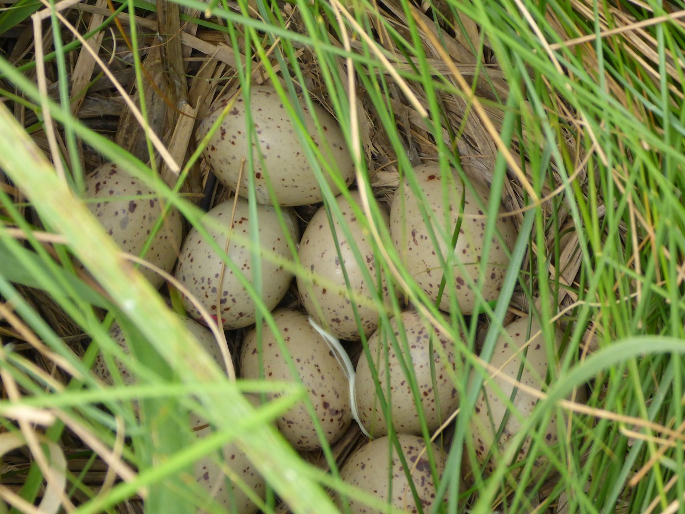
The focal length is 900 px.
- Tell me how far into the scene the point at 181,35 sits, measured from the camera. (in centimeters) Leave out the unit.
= 26.6
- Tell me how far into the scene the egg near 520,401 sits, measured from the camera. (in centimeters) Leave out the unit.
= 23.7
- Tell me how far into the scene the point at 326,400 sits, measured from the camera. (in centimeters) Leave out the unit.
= 26.2
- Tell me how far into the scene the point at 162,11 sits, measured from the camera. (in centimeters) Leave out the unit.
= 25.7
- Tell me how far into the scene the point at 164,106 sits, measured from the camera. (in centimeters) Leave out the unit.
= 27.1
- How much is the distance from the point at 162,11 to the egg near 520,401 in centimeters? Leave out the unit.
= 14.7
